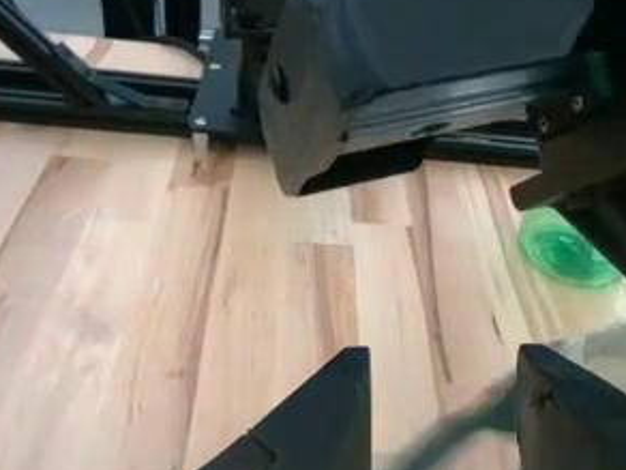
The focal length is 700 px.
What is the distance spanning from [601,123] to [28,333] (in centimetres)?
37.0

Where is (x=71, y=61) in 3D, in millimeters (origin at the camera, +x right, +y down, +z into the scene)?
(-187, -136, 570)

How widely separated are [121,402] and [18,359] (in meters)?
0.065

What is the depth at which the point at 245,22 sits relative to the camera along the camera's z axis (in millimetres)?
550

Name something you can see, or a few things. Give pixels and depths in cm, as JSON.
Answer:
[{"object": "bag", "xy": [431, 456], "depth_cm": 36.1}]

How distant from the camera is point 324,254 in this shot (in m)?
0.489

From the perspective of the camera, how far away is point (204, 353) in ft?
1.337

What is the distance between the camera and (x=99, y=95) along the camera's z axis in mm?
581

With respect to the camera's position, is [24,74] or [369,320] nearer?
[369,320]

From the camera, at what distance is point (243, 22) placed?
551 millimetres

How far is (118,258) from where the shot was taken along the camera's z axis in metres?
0.468

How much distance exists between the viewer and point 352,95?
8.6cm

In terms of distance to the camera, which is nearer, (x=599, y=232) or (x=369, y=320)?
(x=599, y=232)

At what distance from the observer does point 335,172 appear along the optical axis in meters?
0.118

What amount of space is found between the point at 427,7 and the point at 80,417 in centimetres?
33.0

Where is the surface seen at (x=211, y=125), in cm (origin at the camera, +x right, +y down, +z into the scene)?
(-8.0, -8.7, 57.2)

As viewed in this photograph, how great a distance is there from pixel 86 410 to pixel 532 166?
427 mm
